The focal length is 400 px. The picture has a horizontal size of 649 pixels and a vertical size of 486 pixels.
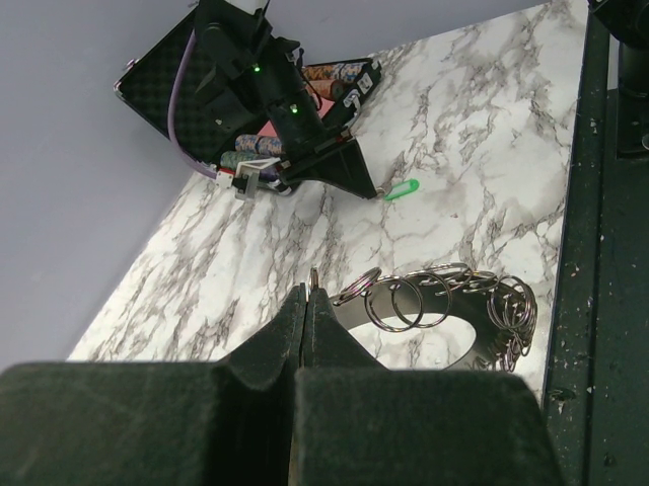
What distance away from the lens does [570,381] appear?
0.998 feet

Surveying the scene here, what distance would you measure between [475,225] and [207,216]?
47.7 cm

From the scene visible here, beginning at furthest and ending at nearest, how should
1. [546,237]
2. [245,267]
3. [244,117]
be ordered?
[245,267], [244,117], [546,237]

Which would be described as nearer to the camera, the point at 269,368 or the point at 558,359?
the point at 269,368

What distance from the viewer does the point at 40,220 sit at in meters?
0.647

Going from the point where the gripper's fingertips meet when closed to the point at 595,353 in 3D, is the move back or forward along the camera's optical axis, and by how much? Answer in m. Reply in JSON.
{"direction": "forward", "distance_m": 0.157}

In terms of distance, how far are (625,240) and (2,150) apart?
817 millimetres

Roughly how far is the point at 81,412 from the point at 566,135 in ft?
1.689

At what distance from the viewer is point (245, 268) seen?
0.576 metres

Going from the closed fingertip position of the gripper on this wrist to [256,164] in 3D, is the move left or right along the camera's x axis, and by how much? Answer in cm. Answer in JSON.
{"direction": "left", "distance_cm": 8.0}

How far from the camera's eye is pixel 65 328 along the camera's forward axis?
2.236 ft

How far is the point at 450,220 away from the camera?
1.467ft

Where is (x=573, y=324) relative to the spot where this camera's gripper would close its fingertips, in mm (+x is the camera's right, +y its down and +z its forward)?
(211, 45, 177)

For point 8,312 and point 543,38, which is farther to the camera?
point 8,312

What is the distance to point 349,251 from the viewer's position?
1.624 ft

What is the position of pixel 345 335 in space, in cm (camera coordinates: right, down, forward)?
(0.4, 2.2, 9.8)

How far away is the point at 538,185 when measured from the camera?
0.416 m

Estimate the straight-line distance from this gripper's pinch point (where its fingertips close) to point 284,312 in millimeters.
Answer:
34

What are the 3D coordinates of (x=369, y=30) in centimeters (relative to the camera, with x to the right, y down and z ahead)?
(8.4, -43.2, 78.5)

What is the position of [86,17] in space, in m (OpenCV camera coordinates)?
(-0.423, -0.405, 0.691)

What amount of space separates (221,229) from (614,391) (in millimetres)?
562

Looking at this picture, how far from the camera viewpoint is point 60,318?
67.6cm

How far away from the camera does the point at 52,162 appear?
0.659 meters

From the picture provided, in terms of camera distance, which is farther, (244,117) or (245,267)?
(245,267)

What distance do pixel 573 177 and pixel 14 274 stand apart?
2.588ft

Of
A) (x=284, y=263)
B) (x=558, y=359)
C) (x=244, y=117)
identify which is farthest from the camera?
(x=284, y=263)

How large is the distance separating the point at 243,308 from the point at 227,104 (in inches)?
10.17
